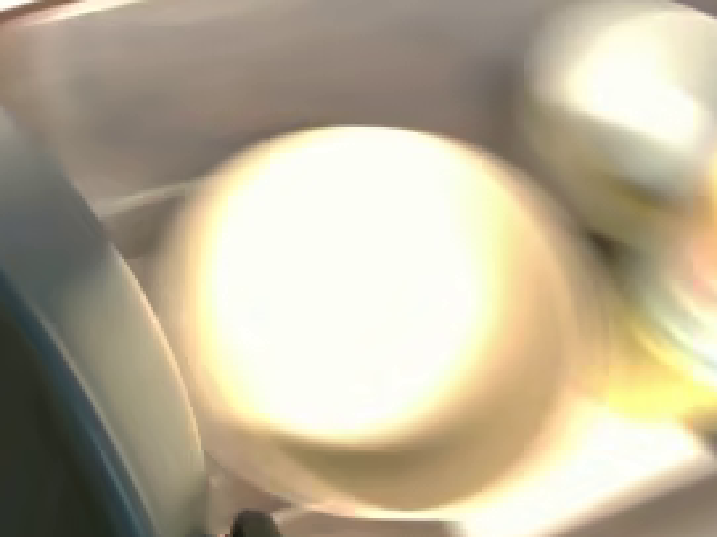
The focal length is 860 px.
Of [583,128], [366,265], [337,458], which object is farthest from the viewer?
[583,128]

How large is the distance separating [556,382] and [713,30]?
0.203 metres

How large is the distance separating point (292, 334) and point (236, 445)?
0.175 feet

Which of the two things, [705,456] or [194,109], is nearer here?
[705,456]

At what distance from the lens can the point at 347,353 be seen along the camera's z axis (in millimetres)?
380

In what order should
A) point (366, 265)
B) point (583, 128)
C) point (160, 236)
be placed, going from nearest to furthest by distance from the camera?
1. point (366, 265)
2. point (160, 236)
3. point (583, 128)

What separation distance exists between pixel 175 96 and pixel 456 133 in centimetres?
15.7

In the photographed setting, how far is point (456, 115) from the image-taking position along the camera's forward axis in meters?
0.499

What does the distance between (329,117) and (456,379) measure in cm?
17.6

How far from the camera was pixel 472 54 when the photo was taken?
0.522m

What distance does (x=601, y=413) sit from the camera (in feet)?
1.408

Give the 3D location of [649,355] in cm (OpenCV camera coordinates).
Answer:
(10.8, 3.3, 35.4)

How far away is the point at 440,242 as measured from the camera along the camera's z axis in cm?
39.1

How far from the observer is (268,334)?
37.3 centimetres

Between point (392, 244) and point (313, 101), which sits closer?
point (392, 244)

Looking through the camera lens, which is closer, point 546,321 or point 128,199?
point 546,321

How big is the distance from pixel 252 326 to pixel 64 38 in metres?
0.225

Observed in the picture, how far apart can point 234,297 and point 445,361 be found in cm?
9.5

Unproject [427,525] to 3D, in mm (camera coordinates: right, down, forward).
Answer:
(28, 113, 393)

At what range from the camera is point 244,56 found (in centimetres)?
49.2

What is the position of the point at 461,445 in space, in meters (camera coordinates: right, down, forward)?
(0.039, 0.072, 0.364)

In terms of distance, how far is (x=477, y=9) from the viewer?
540mm

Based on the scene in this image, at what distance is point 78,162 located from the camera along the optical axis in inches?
17.28
